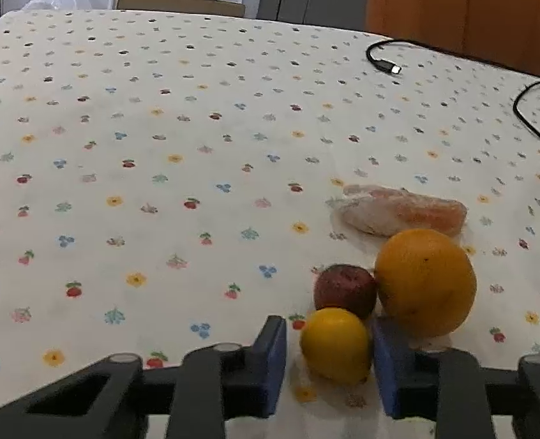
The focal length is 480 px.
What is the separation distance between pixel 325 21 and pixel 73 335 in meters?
1.66

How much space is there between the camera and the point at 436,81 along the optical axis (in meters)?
0.42

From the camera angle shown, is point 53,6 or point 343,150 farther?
point 53,6

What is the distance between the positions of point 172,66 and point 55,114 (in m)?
0.11

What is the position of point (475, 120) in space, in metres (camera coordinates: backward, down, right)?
(-0.370, -0.084, 0.172)

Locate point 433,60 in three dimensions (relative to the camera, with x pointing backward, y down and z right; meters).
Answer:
(-0.472, -0.173, 0.172)

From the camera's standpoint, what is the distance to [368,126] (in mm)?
322

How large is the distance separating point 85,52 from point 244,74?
135 millimetres

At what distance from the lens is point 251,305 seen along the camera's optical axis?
18.9cm

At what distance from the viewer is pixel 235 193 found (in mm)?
242

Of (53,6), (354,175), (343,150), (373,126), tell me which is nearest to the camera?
(354,175)

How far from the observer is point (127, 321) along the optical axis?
17.3 cm

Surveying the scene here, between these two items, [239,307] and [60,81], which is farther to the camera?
[60,81]

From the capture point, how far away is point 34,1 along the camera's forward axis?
1322 millimetres

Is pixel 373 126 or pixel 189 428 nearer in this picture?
pixel 189 428

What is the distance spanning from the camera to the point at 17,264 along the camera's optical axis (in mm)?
183

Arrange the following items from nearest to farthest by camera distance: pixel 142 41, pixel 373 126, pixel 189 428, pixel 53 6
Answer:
pixel 189 428 → pixel 373 126 → pixel 142 41 → pixel 53 6

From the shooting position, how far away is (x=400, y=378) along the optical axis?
3.96 inches

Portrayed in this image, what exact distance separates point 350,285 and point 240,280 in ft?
0.16

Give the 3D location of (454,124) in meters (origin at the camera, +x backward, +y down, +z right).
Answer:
(-0.356, -0.077, 0.146)

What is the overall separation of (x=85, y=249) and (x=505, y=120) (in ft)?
1.19

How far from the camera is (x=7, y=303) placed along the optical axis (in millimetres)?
168

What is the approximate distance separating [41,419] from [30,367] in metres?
0.10
